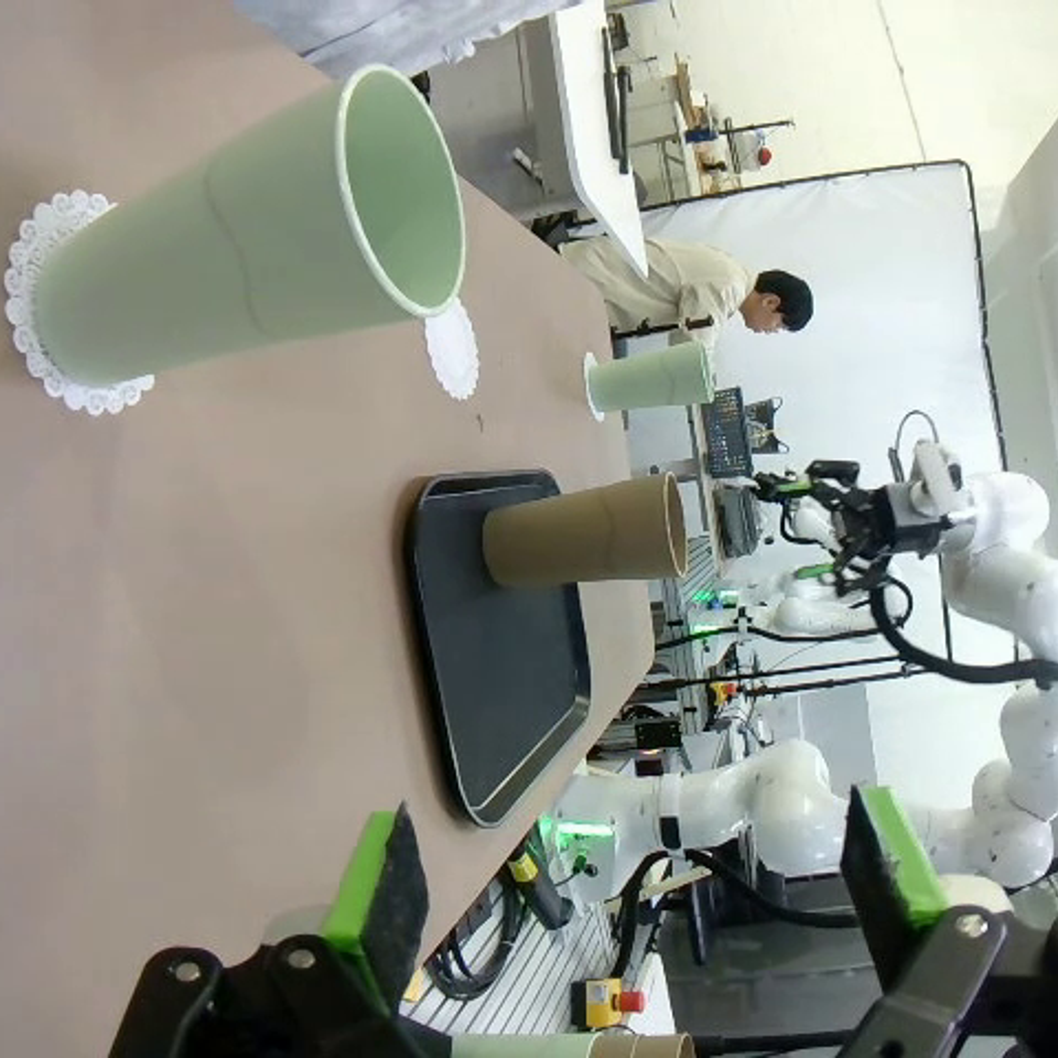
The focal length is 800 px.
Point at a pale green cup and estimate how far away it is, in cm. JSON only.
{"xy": [320, 225], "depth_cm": 19.7}
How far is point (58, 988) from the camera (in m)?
0.196
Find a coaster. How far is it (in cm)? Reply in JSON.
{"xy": [56, 219], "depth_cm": 24.0}
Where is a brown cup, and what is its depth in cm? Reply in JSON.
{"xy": [620, 530], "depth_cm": 60.2}
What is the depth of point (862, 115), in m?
3.683
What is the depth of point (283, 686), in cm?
37.4
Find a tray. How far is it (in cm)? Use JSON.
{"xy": [503, 651], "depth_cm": 66.0}
